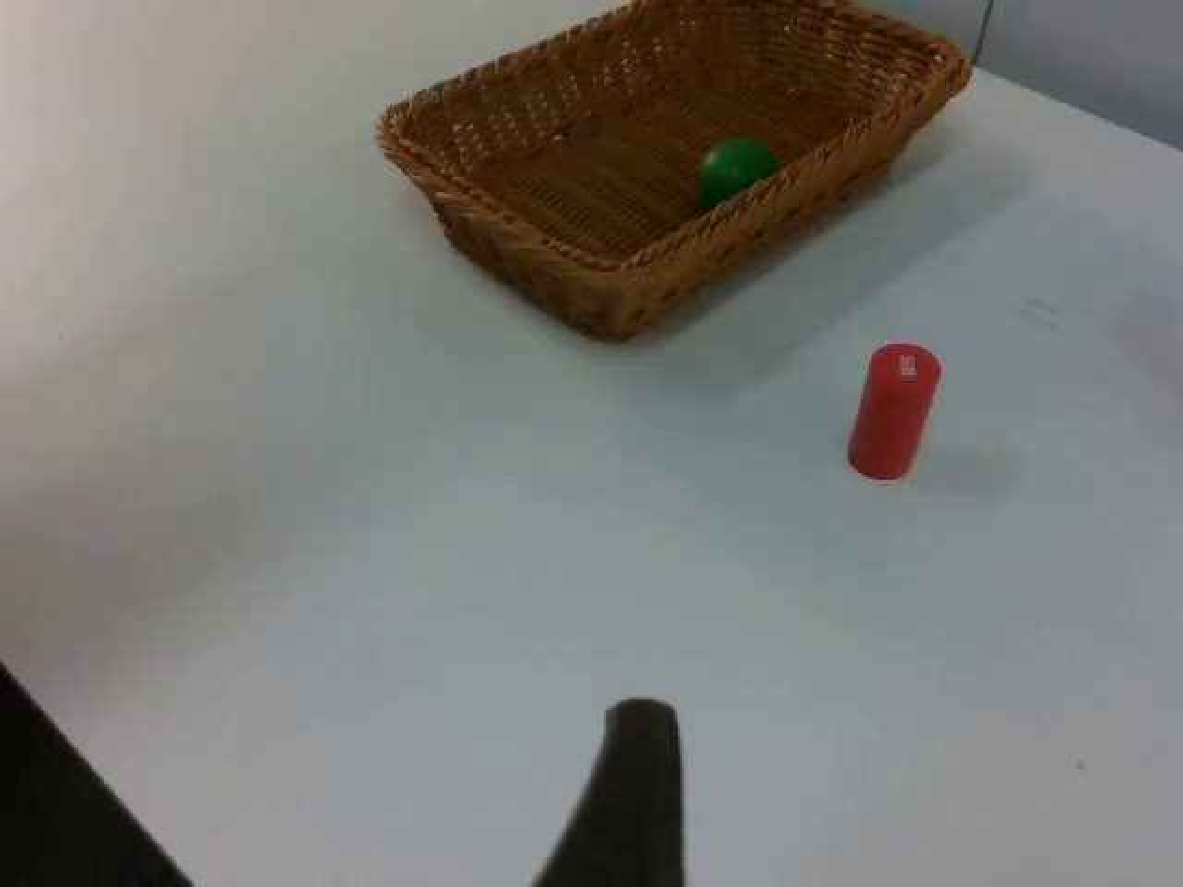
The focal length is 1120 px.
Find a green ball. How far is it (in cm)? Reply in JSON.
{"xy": [732, 165], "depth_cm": 58.9}
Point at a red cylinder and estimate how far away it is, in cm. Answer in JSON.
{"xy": [906, 370], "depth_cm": 47.5}
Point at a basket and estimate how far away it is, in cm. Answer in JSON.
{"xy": [551, 157], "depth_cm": 65.7}
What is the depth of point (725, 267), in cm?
58.9
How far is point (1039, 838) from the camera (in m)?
0.404
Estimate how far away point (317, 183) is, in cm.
65.7
